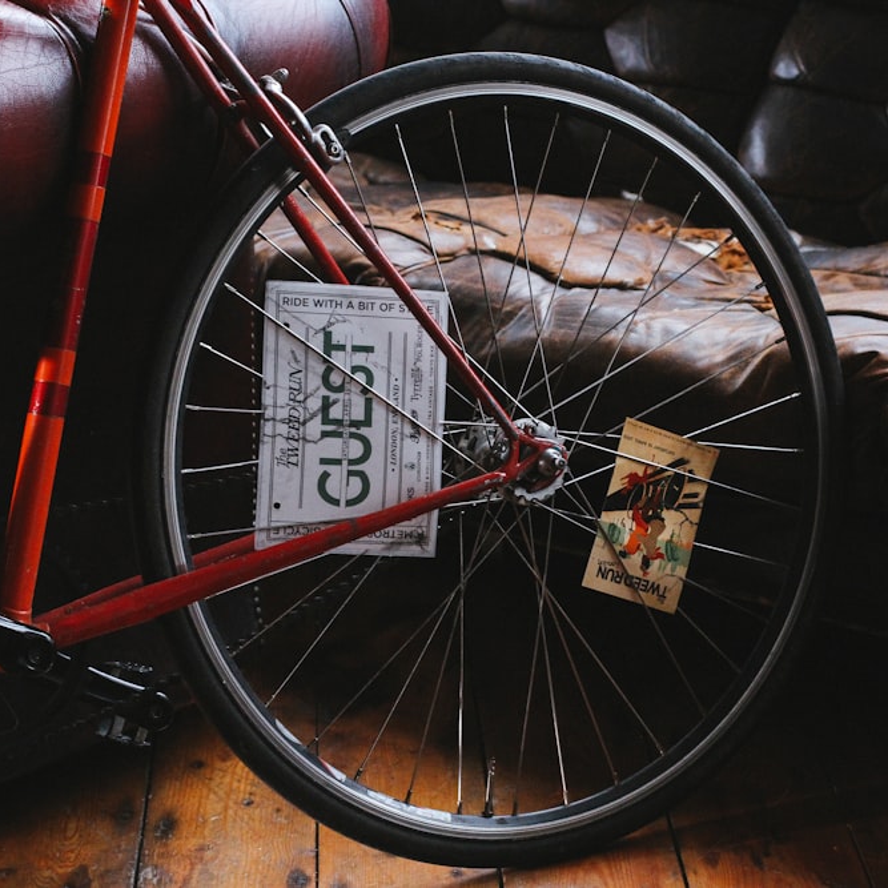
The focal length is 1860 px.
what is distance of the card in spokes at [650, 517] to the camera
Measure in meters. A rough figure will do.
1.6 metres
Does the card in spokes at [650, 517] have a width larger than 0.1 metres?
No
